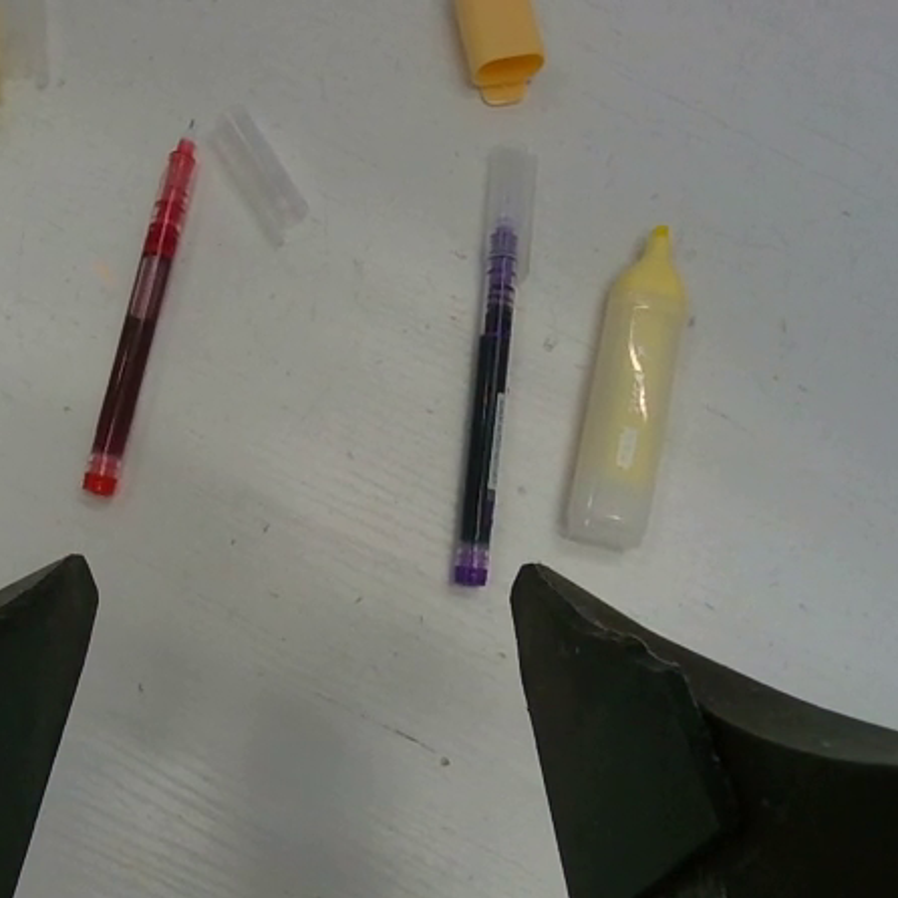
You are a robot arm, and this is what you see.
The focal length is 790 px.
How much further along its pointing direction must the tool tip go to reach the level of the red pen at 137,325?
Answer:
Approximately 0.106 m.
How much further along its pointing direction must the tool tip go to reach the level of the dark purple pen at 490,403?
Answer:
Approximately 0.089 m.
How much further along its pointing direction must the tool tip go to reach the level of the yellow highlighter?
Answer:
Approximately 0.090 m.
